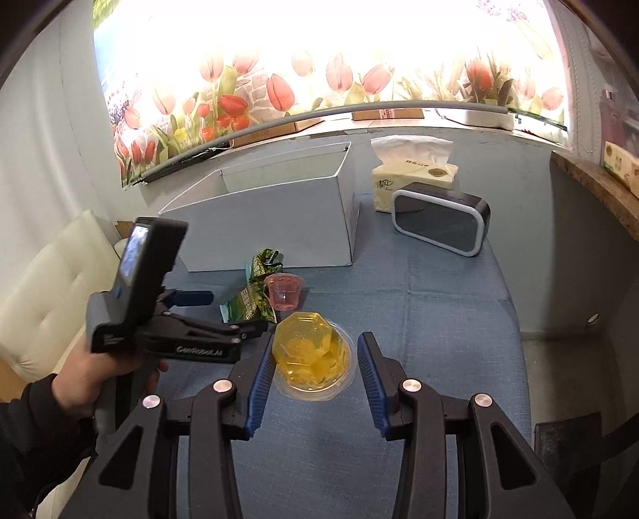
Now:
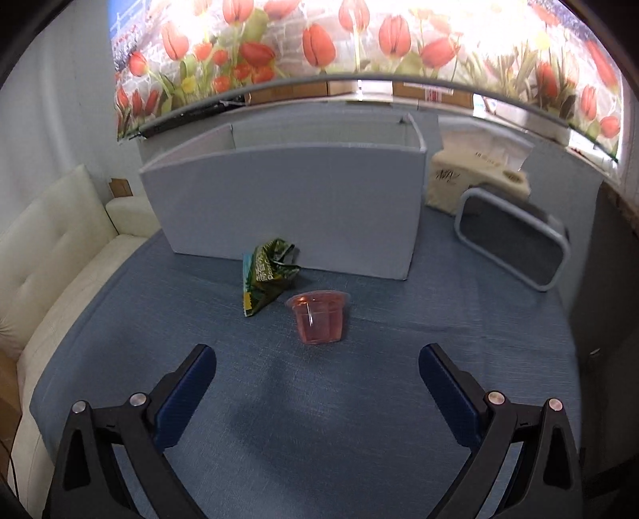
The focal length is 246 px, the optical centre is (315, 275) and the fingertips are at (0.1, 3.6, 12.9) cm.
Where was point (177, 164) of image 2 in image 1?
[183, 207]
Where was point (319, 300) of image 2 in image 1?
[276, 280]
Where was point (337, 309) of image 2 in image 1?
[292, 286]
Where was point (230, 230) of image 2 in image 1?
[232, 248]
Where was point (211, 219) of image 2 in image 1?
[217, 242]
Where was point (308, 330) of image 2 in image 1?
[273, 302]
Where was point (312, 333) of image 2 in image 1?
[275, 303]
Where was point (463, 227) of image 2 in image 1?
[398, 221]
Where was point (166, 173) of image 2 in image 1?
[175, 215]
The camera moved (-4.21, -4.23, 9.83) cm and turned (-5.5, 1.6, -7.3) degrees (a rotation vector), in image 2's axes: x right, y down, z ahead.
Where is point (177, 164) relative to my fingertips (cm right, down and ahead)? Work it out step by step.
Same point in image 1: (183, 207)
Lens distortion: too large to triangulate
Estimated depth ~ 18.6 cm
Right of the camera ~ -12.8 cm
Down from the camera ~ -10.4 cm
Offset = (right, down, depth) - fingertips = (-12.8, -10.4, 18.6) - (0.1, 3.6, 12.9) = (-12.9, -14.0, 5.7) cm
Between the fingers? no
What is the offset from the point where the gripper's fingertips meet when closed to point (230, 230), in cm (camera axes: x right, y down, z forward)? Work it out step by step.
Same point in image 1: (232, 248)
Lens distortion: small
Corrected for the turn = (232, 248) rotated by (5.5, -1.6, 7.3) degrees = (229, 212)
Disparity in y = 212 - 230 = -18 px
Pixels from centre = 212 - 275 = -63 px
Depth = (focal length * move down - pixels from centre * move ahead) / disparity = (246 * (-4.23) - (-63) * 9.83) / (-18) = (-1040.58 - (-619.29)) / (-18) = -421.29 / (-18) = 23.4 cm
Right of the camera ~ -8.5 cm
Down from the camera ~ -4.5 cm
Offset = (right, down, depth) - fingertips = (-8.5, -4.5, 23.4) - (0.1, 3.6, 12.9) = (-8.6, -8.1, 10.5) cm
Between the fingers? no
